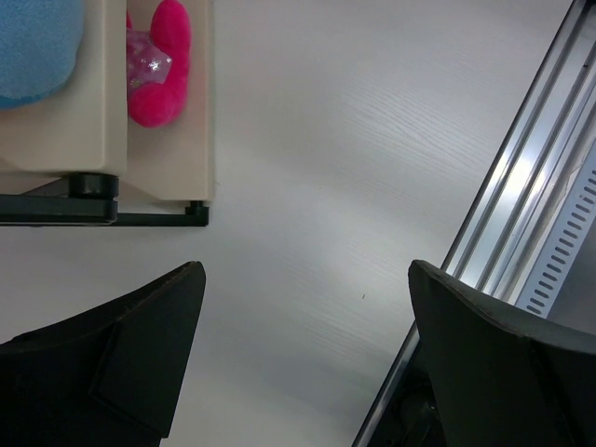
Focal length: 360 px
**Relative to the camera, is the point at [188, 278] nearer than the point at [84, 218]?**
yes

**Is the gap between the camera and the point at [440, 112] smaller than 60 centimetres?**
yes

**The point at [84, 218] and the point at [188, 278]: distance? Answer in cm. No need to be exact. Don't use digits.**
nine centimetres

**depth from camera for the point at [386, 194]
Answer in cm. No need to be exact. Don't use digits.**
forty-two centimetres

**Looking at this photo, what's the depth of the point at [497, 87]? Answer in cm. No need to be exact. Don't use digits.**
forty-two centimetres

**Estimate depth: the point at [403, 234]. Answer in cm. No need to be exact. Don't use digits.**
forty-two centimetres

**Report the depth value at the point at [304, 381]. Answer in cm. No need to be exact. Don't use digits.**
forty-one centimetres

